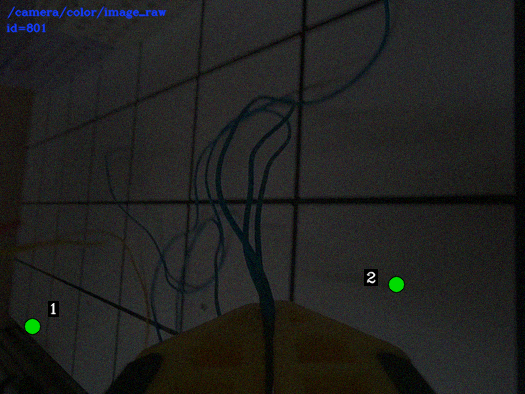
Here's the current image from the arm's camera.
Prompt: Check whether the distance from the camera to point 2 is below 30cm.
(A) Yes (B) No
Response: A

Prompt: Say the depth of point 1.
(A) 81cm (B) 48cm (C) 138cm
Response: B

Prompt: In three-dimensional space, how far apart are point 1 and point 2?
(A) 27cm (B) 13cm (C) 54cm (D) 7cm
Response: C

